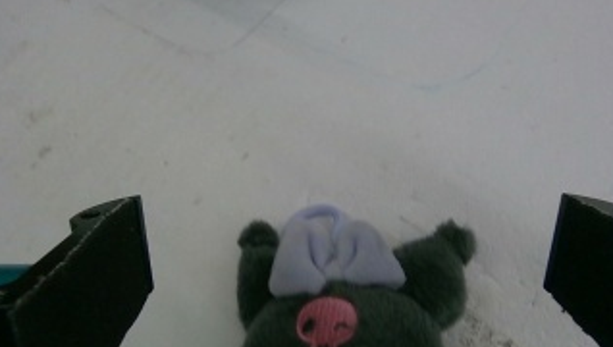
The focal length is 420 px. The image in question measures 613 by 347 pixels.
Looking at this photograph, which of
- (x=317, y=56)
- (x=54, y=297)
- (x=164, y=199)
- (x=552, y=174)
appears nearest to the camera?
(x=54, y=297)

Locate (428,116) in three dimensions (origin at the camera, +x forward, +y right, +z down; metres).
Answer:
(0.205, 0.059, -0.027)

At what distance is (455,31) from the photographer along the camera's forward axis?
22.7cm

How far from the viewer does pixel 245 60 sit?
0.813 ft

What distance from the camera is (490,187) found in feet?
0.595

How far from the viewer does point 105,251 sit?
77 millimetres

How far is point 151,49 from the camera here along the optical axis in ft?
0.882

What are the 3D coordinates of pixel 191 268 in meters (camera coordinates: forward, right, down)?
(0.191, -0.053, 0.044)

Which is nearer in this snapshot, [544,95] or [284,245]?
[284,245]

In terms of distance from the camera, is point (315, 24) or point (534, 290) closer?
point (534, 290)

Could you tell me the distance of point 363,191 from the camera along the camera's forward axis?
19.2cm

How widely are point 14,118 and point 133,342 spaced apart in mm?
176

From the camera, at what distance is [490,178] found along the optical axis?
183mm

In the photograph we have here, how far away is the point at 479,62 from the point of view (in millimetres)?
214

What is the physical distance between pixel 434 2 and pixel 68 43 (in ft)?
0.787

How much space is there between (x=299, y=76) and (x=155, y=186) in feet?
0.320

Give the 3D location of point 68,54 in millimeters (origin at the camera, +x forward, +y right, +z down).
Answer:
(282, -160, -79)

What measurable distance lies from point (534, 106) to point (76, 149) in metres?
0.244

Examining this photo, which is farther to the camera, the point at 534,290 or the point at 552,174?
the point at 552,174

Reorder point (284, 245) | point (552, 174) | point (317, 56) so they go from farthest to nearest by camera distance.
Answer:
1. point (317, 56)
2. point (552, 174)
3. point (284, 245)

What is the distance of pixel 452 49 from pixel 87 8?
0.827 feet

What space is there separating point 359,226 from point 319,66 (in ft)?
0.393

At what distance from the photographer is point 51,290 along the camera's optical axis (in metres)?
0.062
